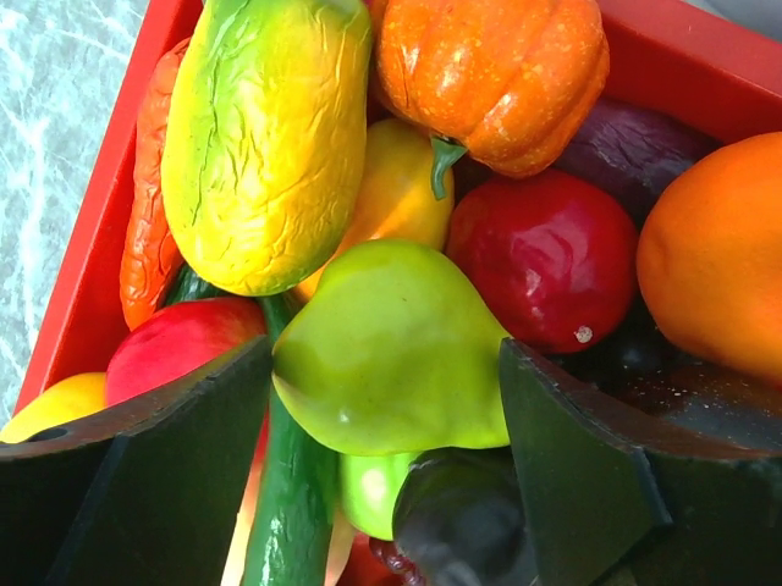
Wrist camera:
Camera-to-round orange fruit located at (721,256) range? Answer in metres.
0.130
Along the approach direction, how far must the gripper still advance to reach the carrot? Answer in metres.
0.066
Side of the dark red fruit located at (550,261) with respect to the end effector: left or right?
right
Please check if the fingers are aligned to the wrinkled yellow-green fruit located at (263,147) within 0.04m. (Y/N)
N
how far is the wrinkled yellow-green fruit located at (263,147) in front of gripper along the direction its pointing
Answer in metres.
0.033
Is the cucumber to the gripper's left or to its right?
left
Left or right of the claw is the carrot?
left
gripper has to go right for the small pumpkin? (Y/N)
Y
